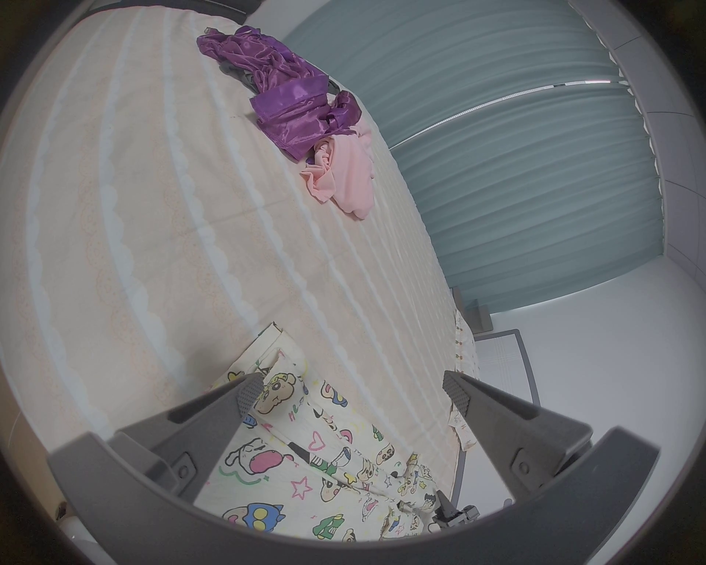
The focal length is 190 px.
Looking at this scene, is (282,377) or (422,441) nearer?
(282,377)

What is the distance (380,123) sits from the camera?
1141 millimetres

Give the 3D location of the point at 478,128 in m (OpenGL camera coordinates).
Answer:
(0.868, 1.055, -0.924)

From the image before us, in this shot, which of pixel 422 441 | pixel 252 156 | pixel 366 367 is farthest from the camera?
pixel 422 441

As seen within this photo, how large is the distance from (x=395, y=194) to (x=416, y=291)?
43.2 cm

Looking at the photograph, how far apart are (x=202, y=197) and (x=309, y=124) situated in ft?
0.70

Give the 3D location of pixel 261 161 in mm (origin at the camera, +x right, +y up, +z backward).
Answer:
(-124, 168, -222)

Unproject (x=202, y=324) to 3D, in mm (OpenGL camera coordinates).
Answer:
(-122, -34, -130)

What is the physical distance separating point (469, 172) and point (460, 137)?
0.845 ft

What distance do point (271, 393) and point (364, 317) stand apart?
0.19 metres

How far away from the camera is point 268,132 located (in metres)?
0.24

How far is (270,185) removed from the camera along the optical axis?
0.23m

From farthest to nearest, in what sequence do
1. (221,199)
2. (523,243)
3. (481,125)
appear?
(523,243), (481,125), (221,199)

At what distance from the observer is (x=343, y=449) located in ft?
0.65

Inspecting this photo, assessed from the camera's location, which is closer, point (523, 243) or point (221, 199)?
point (221, 199)

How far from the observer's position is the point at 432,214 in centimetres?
135.4

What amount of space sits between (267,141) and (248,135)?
0.04 metres

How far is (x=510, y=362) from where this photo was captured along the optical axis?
1010 millimetres

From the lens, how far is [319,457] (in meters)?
0.16

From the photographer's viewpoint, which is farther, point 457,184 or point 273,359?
point 457,184

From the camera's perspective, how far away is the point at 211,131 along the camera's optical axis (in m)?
0.16

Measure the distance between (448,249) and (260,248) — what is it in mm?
1543

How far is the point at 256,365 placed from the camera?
0.504 ft
